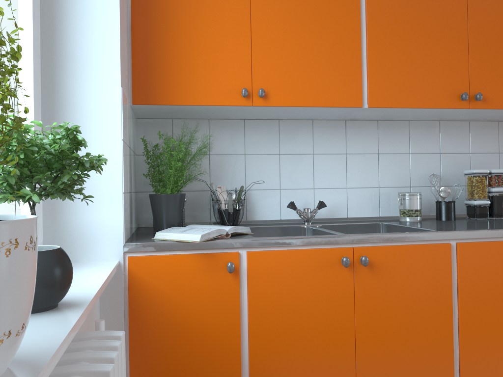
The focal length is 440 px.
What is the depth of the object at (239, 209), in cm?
214.9
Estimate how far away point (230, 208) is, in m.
2.145
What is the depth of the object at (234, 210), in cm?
217.1
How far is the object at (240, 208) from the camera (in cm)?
217.0
